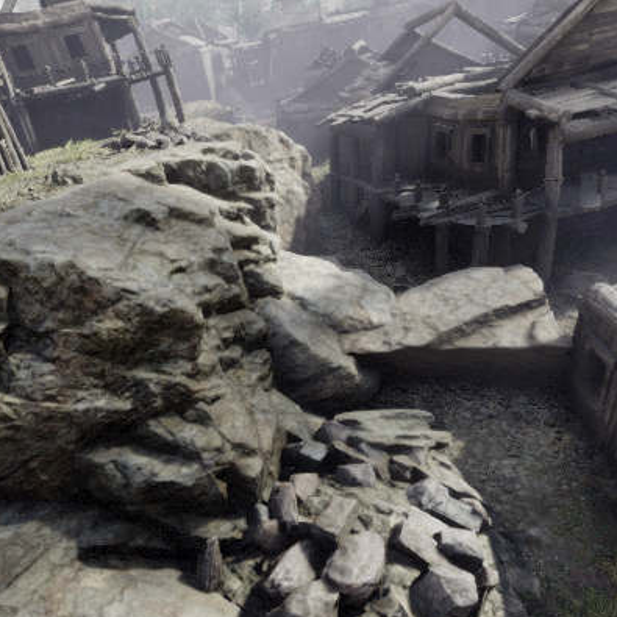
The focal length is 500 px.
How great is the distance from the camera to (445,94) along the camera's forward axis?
21.0 m

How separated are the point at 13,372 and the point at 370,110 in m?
19.4

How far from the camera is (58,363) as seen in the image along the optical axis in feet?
25.5

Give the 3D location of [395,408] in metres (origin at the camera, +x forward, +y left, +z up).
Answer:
(13.11, -2.14, -2.60)

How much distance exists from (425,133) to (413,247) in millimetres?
4686

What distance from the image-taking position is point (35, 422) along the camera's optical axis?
7586mm

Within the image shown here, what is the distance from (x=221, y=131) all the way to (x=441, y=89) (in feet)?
30.0

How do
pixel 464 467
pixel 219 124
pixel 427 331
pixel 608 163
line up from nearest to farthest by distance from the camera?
pixel 464 467 < pixel 427 331 < pixel 608 163 < pixel 219 124

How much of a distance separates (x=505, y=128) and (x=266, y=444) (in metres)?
13.7

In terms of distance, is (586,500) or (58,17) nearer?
(586,500)

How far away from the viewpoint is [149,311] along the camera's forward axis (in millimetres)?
8386

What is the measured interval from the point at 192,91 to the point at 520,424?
182 ft

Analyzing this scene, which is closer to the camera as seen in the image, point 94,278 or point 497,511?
point 94,278

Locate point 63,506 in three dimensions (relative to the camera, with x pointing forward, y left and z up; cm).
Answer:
(828, 447, -362)

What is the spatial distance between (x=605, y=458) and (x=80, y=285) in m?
11.1

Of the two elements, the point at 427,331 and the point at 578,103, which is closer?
the point at 427,331

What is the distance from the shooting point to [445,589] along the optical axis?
770cm

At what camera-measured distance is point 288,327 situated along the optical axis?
12566 mm

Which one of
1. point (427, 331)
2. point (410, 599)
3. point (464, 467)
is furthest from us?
point (427, 331)

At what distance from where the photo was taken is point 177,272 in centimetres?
1046

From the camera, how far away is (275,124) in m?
50.7

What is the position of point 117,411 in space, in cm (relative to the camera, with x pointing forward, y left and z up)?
(826, 337, -182)

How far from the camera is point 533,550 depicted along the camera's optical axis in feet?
31.0
